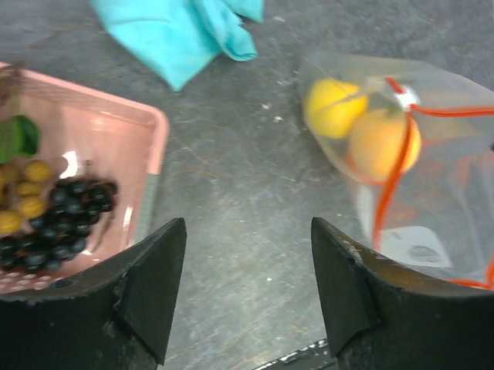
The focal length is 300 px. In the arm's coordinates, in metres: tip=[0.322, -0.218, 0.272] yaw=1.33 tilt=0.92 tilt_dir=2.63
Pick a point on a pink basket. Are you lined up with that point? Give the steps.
Pink basket: pixel (147, 131)
Going straight down, the gripper lands at: (183, 198)
Offset right in the image ≈ -0.045 m
Offset up in the image ≈ 0.085 m
Image right, in the arm's axes = (cos(yaw), sin(yaw)) = (cos(1.33), sin(1.33)) = (0.238, 0.971)
Image up, in the arm's axes = (-sin(yaw), cos(yaw)) = (-0.971, 0.238)
Move = offset right · image right + offset up · image up = -0.045 · (0.238, 0.971) + 0.085 · (-0.971, 0.238) = (-0.093, -0.023) m
Target = tip + move = (0.322, -0.218) + (-0.093, -0.023) = (0.229, -0.241) m
Length of the move = √((-0.093)² + (-0.023)²) = 0.096 m
Lined up (within 0.02 m)? 0.096 ≥ 0.02, so no
